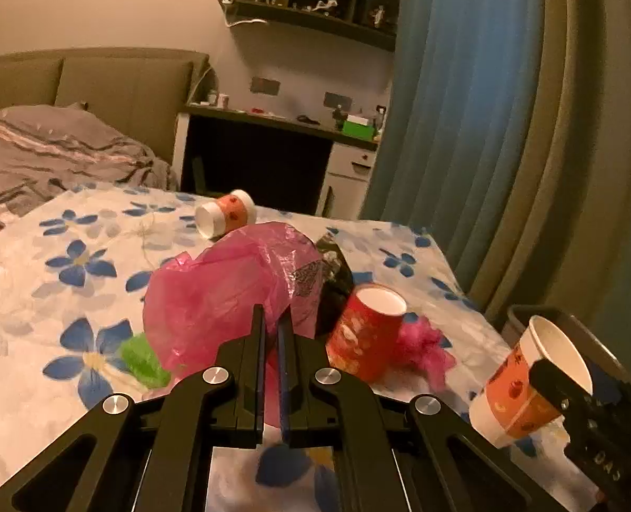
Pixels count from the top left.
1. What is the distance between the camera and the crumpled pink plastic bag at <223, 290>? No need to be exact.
About 12 cm
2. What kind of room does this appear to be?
A bedroom
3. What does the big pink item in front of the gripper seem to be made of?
Thin, see-through plastic
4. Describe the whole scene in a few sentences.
A black gripper reaches over a table covered with a white cloth patterned with blue flowers. Patterned cups, pink plastic and other crumpled litter lie on it, and one cup is by the gripper on the right. Behind the table are a bed with a padded headboard, a desk with a shelf above it, and long curtains.
